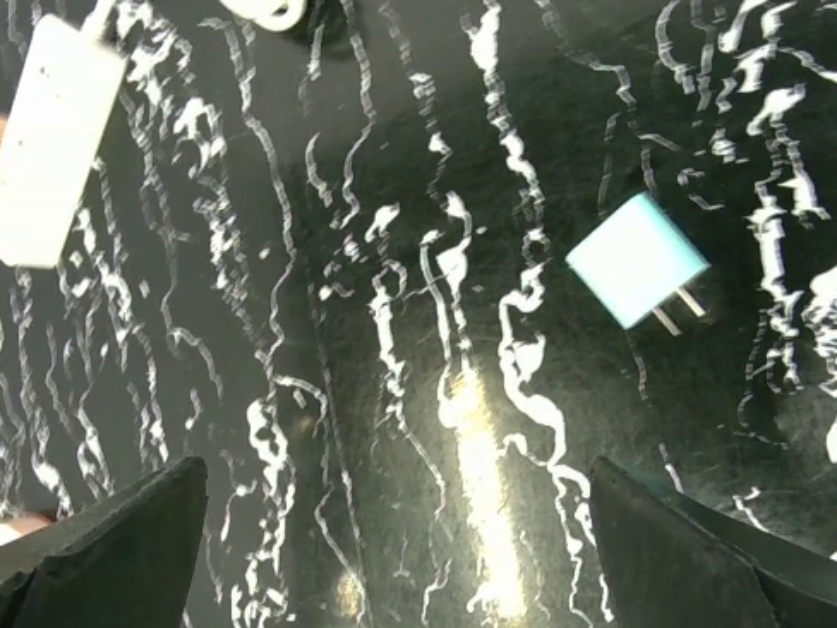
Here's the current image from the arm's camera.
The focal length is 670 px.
If the white power strip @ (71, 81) were nudged slightly to the left in the image, would the gap between it and the light blue square plug in the photo shrink? Return JSON.
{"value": "no"}
Splitting the image down the middle, would the right piece hold more or less of the white power strip than the left piece? Return JSON.
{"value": "less"}
Compared with panning right, does panning the camera left carry more or less chance of the light blue square plug blocking the middle of the view? Return JSON.
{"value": "less"}
Scrolling through this picture from its upper end, which of the light blue square plug or the white power strip do you come across first? Return JSON.
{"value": "the white power strip"}
Turn the image a quarter turn counterclockwise. Which of the white power strip or the light blue square plug would then be further left? Return JSON.
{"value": "the white power strip"}
